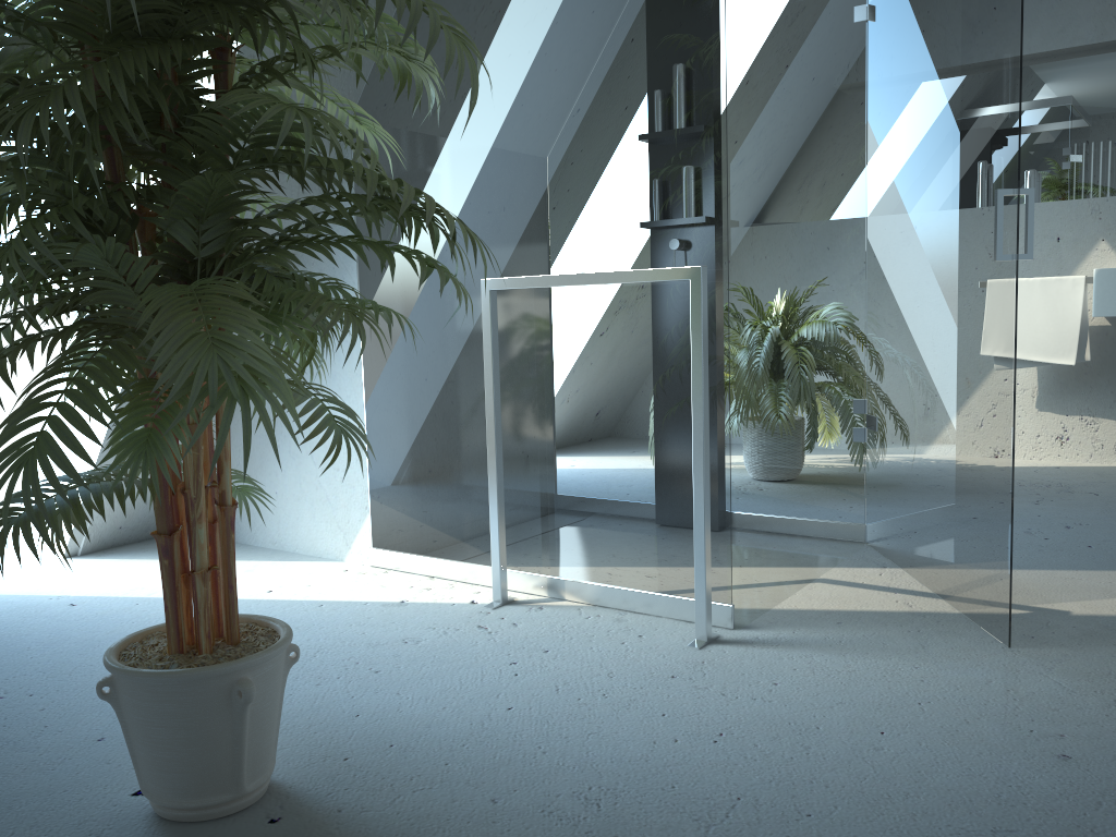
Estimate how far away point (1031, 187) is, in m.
4.59
